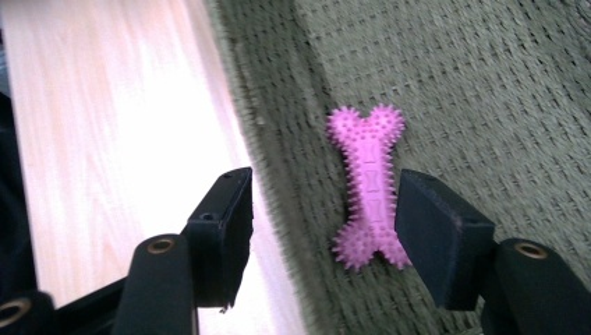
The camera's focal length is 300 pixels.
Question: How far into the scene is point (16, 25), counting from the camera? (in m) Reply in plain English.
Answer: Estimated at 0.332 m.

Question: In terms of depth, which comes first from the camera: point (314, 14) or the pink spiky bone toy located at (370, 186)? Reply in plain English.
Answer: Pretty sure it's the pink spiky bone toy located at (370, 186).

Question: Please determine how far apart the pink spiky bone toy located at (370, 186) and point (216, 253) are. (in m) Reply in plain English.
Answer: My estimate is 0.158 m.

Question: distance from camera to point (14, 137)? (in m) Reply in plain English.
Answer: I'd say 0.404 m.

Question: Is point (353, 112) further back in the scene than point (216, 253)? Reply YES or NO.
Answer: YES

Question: I want to know how far point (324, 235) is from the camera. (in m) Reply in plain English.
Answer: It's 0.234 m away.

Question: Distance from point (314, 14) to point (14, 137)? (in m) Reply in plain English.
Answer: About 0.426 m.

